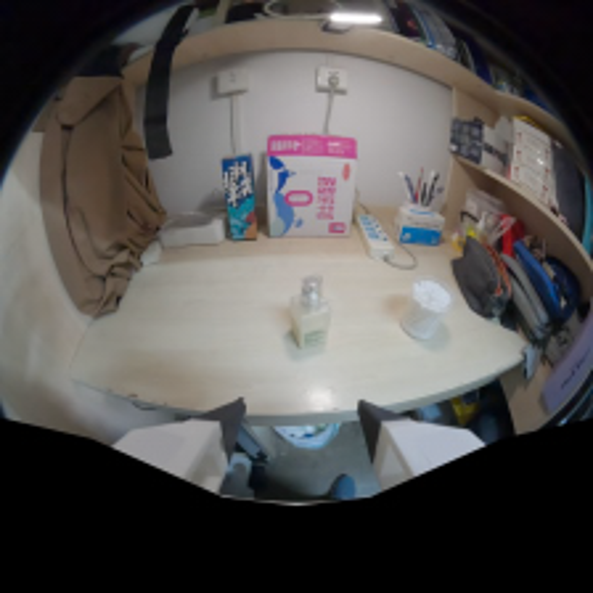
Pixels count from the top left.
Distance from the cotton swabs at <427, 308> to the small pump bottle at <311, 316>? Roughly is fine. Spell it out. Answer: Seven inches
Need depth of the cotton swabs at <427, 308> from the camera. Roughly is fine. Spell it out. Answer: Twelve inches
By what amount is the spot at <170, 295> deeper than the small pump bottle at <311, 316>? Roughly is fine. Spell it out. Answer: Five inches
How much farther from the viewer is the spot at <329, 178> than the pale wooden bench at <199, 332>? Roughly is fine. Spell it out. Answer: Five inches
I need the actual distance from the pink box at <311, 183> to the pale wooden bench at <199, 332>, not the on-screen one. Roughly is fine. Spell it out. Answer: Seventeen inches
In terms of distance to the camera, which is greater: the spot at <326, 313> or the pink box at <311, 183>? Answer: The pink box at <311, 183>
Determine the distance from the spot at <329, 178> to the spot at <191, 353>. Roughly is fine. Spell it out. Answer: Nineteen inches
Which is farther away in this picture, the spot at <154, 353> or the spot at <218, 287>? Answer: The spot at <218, 287>
